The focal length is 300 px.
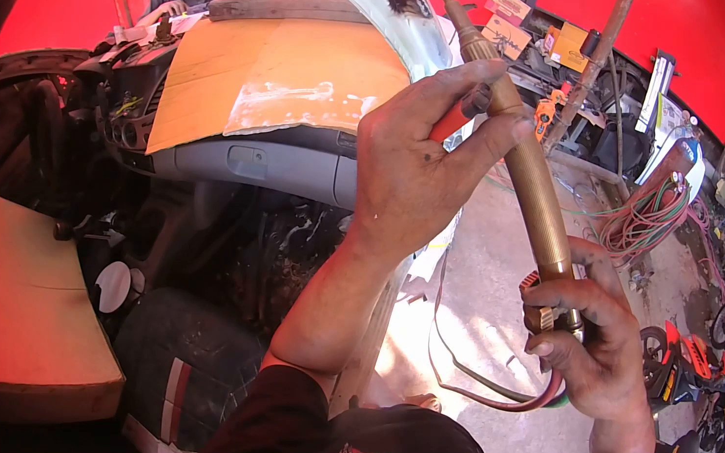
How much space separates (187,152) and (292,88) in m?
0.325

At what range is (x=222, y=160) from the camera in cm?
59.6

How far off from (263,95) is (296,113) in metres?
0.090

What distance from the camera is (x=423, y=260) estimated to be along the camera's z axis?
1488 mm

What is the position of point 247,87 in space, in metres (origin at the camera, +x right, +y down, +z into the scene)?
(-0.201, -0.244, 0.455)

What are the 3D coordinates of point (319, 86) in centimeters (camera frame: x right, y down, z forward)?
(-6.9, -22.3, 43.4)

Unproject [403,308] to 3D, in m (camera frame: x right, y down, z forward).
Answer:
(0.226, 0.456, 1.622)

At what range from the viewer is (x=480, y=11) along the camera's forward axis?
199.5 centimetres

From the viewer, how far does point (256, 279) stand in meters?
0.932

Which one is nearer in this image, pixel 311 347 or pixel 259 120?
pixel 311 347

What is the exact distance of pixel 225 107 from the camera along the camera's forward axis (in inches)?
17.56

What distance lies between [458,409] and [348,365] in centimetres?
86.5

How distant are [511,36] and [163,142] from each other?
103.88 inches

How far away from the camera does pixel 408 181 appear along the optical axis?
0.528 ft

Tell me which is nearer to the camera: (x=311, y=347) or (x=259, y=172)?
(x=311, y=347)

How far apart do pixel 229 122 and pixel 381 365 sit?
1.337 m

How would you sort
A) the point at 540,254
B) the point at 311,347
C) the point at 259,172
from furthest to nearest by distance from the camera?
the point at 259,172, the point at 311,347, the point at 540,254

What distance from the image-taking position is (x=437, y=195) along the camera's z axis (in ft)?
0.535

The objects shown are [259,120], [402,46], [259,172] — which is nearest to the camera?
[402,46]

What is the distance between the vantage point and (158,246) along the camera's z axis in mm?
740

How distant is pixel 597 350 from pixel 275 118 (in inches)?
18.01

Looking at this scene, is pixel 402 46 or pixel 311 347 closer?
pixel 311 347

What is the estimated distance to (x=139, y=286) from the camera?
2.303 ft
